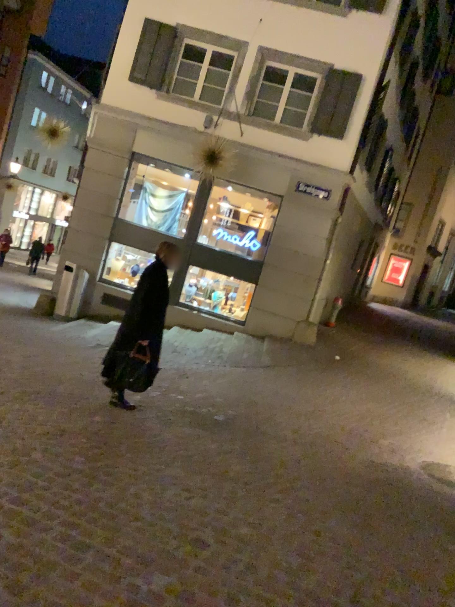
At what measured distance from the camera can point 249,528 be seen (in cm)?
282

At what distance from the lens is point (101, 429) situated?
3.85 metres

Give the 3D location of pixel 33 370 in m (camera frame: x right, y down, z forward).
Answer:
(-1.89, 0.71, 4.93)

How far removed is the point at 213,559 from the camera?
2.44 meters

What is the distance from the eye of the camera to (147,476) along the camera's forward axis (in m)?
3.19

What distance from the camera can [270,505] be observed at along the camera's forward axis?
319 centimetres

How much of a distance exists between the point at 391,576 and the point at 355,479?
4.28ft

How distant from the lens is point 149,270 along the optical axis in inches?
173

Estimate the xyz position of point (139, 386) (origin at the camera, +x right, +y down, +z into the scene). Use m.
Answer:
(-0.78, 0.80, 4.53)

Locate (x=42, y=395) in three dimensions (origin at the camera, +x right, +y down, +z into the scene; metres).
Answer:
(-1.57, 0.84, 4.30)

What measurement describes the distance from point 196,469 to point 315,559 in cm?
108

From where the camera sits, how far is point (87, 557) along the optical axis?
2232mm

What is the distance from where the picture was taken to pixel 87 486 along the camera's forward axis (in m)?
2.89

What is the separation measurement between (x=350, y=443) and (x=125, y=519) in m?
2.87

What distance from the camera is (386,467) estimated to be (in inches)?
176
